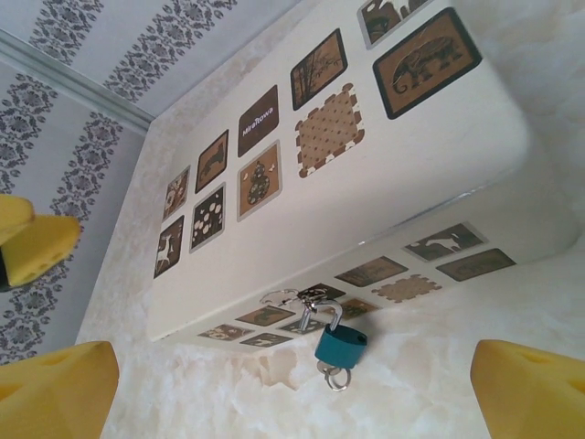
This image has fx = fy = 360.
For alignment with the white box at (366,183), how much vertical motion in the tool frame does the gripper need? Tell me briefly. The white box at (366,183) is 2.4cm up.
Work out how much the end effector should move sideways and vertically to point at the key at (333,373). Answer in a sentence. Move 2.5cm right and 11.0cm down to align with the key at (333,373).
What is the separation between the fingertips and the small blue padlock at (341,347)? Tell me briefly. 11.7cm away.
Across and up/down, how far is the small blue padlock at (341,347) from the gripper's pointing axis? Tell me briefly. Shift 2.7cm right and 7.8cm down.
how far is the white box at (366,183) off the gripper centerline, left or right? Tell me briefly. Something like 2.9cm right.
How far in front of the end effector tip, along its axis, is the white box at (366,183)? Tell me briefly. That'd be 6.9cm.
